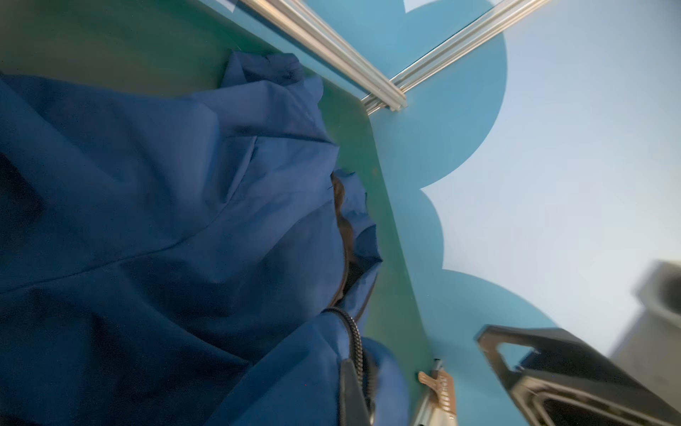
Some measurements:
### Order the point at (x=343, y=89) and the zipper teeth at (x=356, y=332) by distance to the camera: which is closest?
The zipper teeth at (x=356, y=332)

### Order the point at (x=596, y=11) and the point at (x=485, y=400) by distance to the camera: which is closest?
The point at (x=596, y=11)

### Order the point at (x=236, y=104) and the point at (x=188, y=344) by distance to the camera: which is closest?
The point at (x=188, y=344)

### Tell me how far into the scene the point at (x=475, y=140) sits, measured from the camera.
0.516 m

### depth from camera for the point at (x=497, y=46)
0.465 m

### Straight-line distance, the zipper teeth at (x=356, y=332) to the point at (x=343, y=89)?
0.539 m

